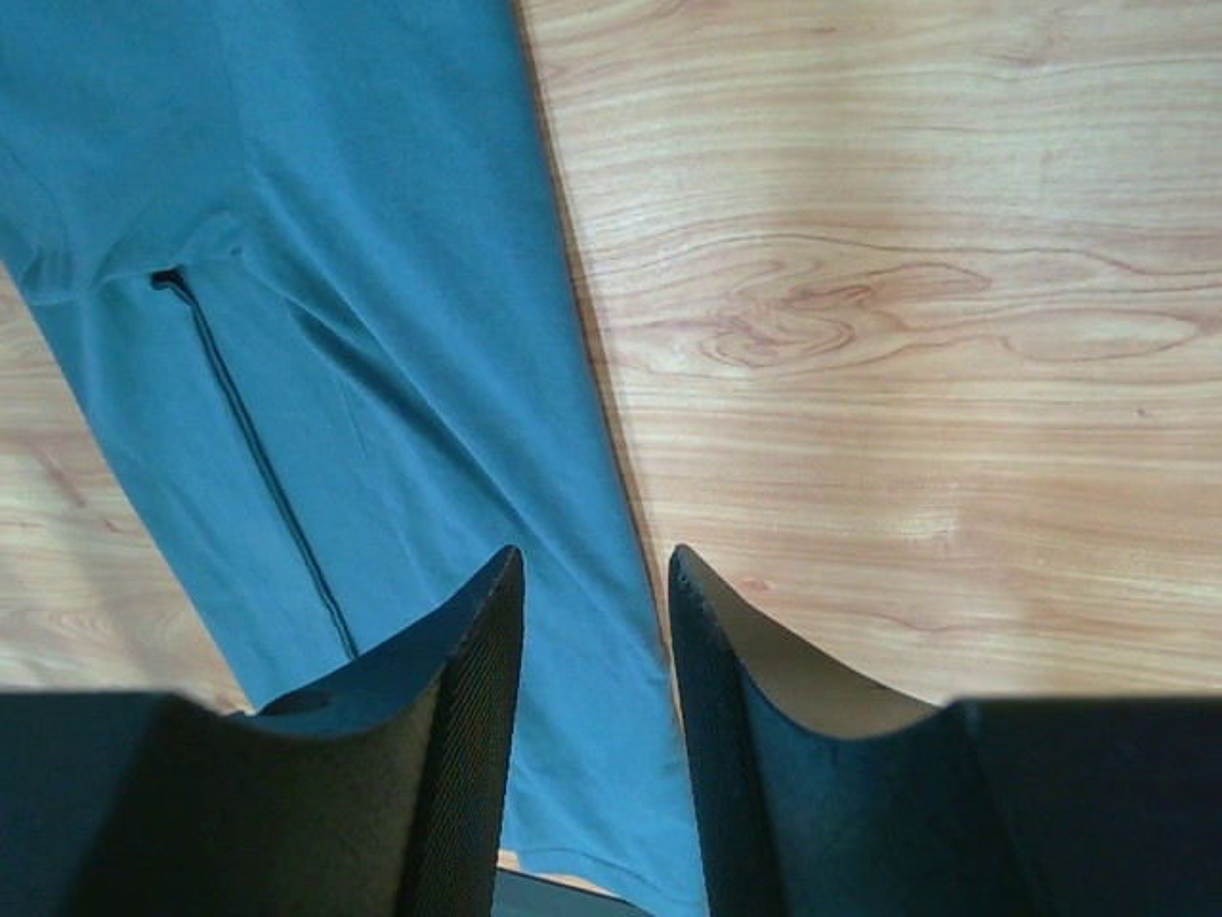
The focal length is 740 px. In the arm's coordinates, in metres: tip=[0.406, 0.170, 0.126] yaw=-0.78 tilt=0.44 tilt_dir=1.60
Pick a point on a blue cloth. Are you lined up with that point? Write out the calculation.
Blue cloth: at (281, 249)
Where the gripper would land: (708, 349)
Gap right in the image ≈ -0.143 m
Gap up in the image ≈ 0.023 m
Image right, in the arm's axes = (cos(yaw), sin(yaw)) = (cos(-0.78), sin(-0.78)) = (0.711, -0.703)
Image up, in the arm's axes = (-sin(yaw), cos(yaw)) = (0.703, 0.711)
Move = gap right × image right + gap up × image up = -0.143 × (0.711, -0.703) + 0.023 × (0.703, 0.711) = (-0.086, 0.117) m
Target = tip + move = (0.406, 0.170) + (-0.086, 0.117) = (0.320, 0.287) m
Distance to move = √((-0.086)² + 0.117²) = 0.145 m
Lined up (within 0.02 m)? 0.145 ≥ 0.02, so no
